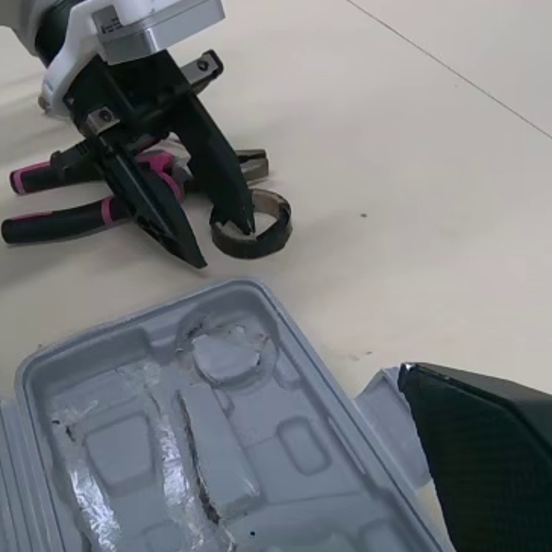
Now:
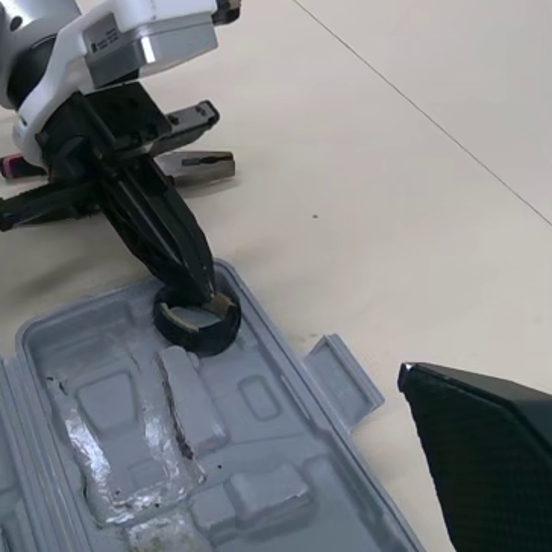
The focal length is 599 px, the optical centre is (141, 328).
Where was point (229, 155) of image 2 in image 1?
[262, 153]
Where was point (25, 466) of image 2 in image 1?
[19, 530]
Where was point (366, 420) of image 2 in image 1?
hidden
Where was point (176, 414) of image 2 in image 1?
[199, 468]
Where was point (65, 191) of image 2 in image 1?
moved
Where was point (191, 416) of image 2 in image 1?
[218, 469]
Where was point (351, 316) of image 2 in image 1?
[415, 341]
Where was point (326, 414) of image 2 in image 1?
[387, 468]
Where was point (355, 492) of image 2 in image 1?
out of view
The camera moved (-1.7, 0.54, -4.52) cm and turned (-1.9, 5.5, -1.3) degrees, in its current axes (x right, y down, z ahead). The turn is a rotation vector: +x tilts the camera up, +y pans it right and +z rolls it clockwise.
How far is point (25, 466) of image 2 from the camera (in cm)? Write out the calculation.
In image 1: (19, 530)
Lens distortion: small
With the camera's turn undone = (19, 530) rotated by (1.9, -5.5, 1.3) degrees = (-45, 509)
Parallax in x = -45 - 25 = -70 px
Pixels from centre = -45 - 141 = -186 px
Depth = (focal length * move right - pixels from centre * move ahead) / parallax = (599 * (-1.7) - (-186) * (-4.52)) / (-70) = (-1018.3 - 840.72) / (-70) = -1859.02 / (-70) = 26.6 cm
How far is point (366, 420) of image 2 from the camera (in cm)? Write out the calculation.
In image 1: hidden, so can't triangulate
Estimated depth ~ 27.0 cm
